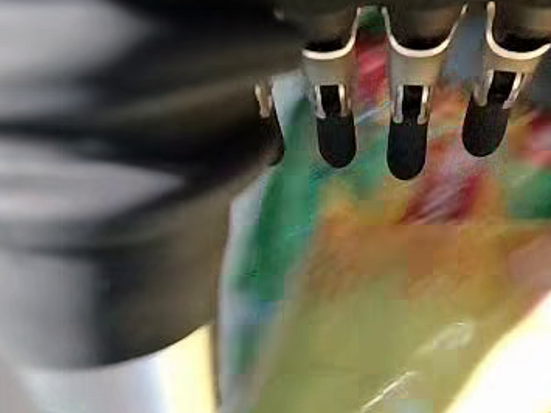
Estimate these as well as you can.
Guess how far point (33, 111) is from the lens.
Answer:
5.0 cm
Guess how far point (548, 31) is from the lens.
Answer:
11.3 cm
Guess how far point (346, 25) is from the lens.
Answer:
13.1 cm
